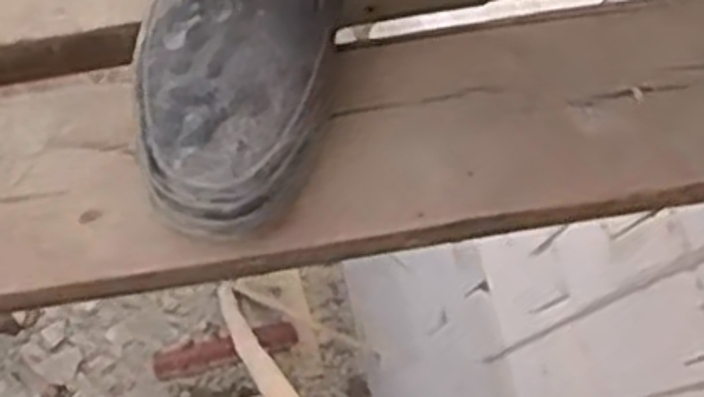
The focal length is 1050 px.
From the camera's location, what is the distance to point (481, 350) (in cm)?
216.5

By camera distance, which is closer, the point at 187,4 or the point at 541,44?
the point at 187,4

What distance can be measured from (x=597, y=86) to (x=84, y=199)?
0.306m

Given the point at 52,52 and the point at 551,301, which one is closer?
the point at 52,52

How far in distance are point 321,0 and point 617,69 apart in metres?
0.187

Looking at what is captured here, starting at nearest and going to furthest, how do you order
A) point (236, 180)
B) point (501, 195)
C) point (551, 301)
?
point (236, 180), point (501, 195), point (551, 301)

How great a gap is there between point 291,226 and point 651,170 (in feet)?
0.672

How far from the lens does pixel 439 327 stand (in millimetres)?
2456

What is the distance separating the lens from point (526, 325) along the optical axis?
72.89 inches

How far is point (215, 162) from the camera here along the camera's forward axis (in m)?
0.556

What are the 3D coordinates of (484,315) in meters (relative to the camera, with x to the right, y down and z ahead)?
(0.245, 0.221, 2.075)

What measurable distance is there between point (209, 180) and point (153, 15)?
0.115 m

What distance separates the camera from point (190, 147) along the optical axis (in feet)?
1.825

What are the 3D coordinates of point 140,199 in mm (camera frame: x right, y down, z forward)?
(-121, 1, 588)

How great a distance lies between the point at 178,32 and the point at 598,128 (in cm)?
24.9

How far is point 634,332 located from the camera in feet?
4.704

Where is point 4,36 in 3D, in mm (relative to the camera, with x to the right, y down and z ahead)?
(-210, -98, 608)

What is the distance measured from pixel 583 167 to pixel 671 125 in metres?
0.058

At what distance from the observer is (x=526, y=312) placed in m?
1.826

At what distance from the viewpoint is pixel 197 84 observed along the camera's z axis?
0.571m

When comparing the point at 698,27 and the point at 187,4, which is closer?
the point at 187,4

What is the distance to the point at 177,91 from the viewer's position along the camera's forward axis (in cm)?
57.0

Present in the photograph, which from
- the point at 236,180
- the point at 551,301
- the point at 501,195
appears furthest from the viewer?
the point at 551,301
